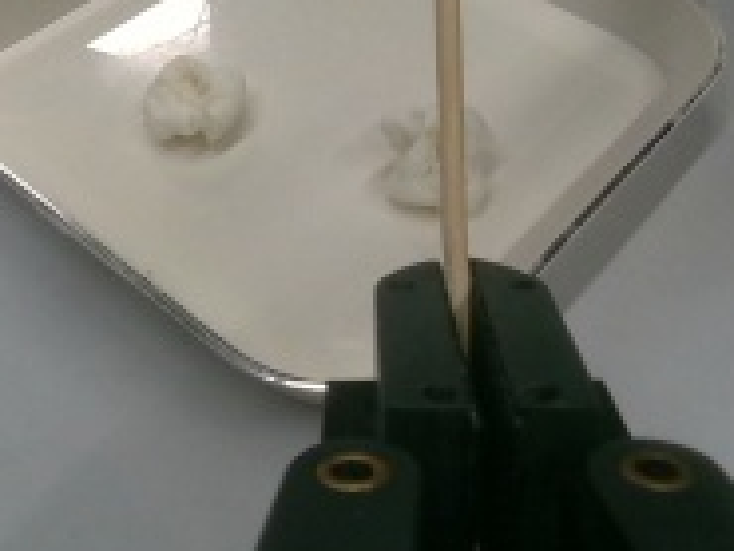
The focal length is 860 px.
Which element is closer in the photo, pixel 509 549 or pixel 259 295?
pixel 509 549

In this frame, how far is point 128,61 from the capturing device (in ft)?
0.698

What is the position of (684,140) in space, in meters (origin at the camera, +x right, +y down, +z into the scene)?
(0.077, -0.033, 0.209)

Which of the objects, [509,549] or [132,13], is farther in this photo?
[132,13]

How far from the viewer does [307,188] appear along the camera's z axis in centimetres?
19.0

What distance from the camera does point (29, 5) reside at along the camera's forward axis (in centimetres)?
21.5

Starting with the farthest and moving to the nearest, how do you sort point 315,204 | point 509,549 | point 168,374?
point 315,204
point 168,374
point 509,549

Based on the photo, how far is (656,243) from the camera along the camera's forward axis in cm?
18.8

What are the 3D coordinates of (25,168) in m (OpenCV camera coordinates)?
(-0.075, -0.024, 0.190)

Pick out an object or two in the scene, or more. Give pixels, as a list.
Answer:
- thin skewer (446, 49)

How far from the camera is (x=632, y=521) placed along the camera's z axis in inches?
2.49

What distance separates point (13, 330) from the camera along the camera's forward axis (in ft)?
0.549

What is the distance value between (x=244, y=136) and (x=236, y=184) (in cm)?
1.5

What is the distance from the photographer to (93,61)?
0.212 meters

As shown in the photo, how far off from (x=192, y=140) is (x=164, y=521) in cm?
8.9

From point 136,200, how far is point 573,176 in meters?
0.097

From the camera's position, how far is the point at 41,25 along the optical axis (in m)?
0.219

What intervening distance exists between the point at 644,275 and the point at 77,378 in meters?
0.117
